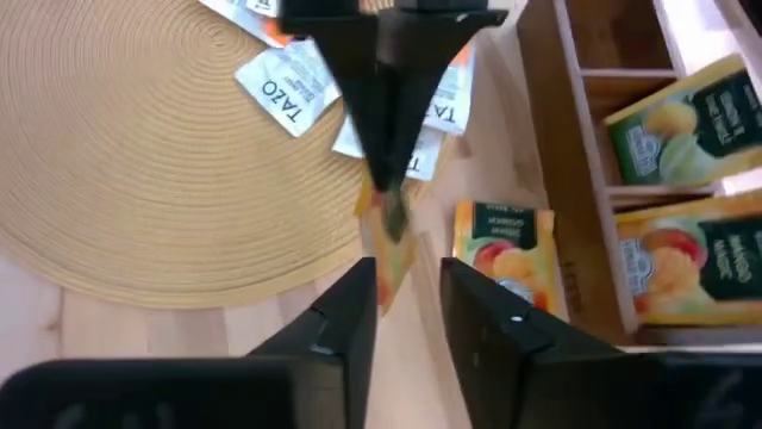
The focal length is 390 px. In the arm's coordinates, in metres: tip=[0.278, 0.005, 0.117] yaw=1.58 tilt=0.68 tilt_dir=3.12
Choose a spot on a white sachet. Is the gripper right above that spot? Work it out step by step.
White sachet: at (287, 79)
Where the gripper would land: (390, 314)
Error right in the image ≈ -0.071 m
Error up in the image ≈ 0.154 m
Image right, in the arm's axes = (cos(yaw), sin(yaw)) = (cos(1.58), sin(1.58)) = (-0.009, 1.000)
Image up, in the arm's axes = (-sin(yaw), cos(yaw)) = (-1.000, -0.009)
Move = error right × image right + error up × image up = -0.071 × (-0.009, 1.000) + 0.154 × (-1.000, -0.009) = (-0.153, -0.072) m
New position = tip + move = (0.278, 0.005) + (-0.153, -0.072) = (0.125, -0.067) m
Length of the move = √((-0.153)² + (-0.072)²) = 0.169 m
Lined up (within 0.02 m)? 0.169 ≥ 0.02, so no
